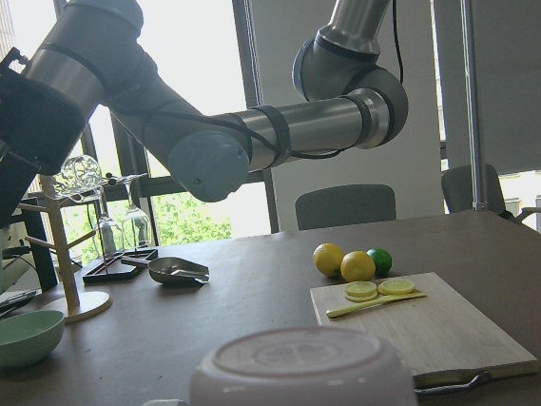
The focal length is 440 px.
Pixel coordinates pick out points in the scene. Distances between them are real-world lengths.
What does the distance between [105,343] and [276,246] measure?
1.864ft

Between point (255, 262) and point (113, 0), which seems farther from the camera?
point (255, 262)

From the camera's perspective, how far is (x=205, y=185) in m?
0.48

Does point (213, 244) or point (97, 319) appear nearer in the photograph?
point (97, 319)

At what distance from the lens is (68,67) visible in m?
0.42

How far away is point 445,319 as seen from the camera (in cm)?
63.7

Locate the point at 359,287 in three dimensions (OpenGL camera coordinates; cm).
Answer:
(15.8, -15.0, -78.3)

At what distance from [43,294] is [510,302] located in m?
1.01

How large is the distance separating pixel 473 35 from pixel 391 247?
0.64m

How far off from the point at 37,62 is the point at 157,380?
43.3 centimetres

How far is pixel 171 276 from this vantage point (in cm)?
100.5

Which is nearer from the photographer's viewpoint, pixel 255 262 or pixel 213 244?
pixel 255 262

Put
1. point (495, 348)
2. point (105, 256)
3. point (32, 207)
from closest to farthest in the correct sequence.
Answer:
point (495, 348) → point (32, 207) → point (105, 256)

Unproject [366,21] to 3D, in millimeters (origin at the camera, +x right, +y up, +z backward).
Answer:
(150, 283, -688)

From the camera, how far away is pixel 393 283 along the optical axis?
2.536 feet

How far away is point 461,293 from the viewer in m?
0.76

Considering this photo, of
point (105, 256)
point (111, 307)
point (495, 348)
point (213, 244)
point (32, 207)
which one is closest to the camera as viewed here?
point (495, 348)

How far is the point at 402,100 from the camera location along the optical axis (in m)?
0.68

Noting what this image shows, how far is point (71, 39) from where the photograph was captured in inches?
16.98

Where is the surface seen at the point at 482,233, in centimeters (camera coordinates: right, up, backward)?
(52.4, -7.5, -109.0)

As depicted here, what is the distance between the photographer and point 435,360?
0.54 meters

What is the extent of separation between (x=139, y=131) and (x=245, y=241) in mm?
882

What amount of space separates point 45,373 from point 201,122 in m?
0.49
